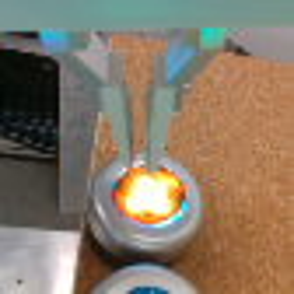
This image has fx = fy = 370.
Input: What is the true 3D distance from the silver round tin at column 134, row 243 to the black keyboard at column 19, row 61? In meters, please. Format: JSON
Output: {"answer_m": 1.571}
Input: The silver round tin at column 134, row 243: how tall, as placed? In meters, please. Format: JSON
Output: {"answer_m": 0.041}
